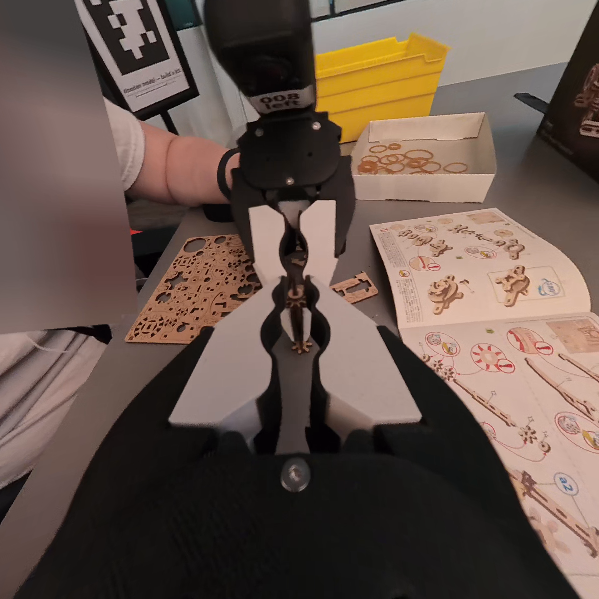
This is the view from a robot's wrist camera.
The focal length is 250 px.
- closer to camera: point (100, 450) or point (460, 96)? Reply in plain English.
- Point (100, 450) is the nearer one.
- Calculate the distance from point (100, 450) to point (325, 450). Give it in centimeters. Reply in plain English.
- I'd say 14.1cm.
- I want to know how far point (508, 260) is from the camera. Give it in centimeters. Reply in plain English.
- It's about 21.5cm away.
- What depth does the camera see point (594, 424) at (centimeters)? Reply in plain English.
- Around 14.9cm.
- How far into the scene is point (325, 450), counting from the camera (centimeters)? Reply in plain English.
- Depth: 16.6cm.
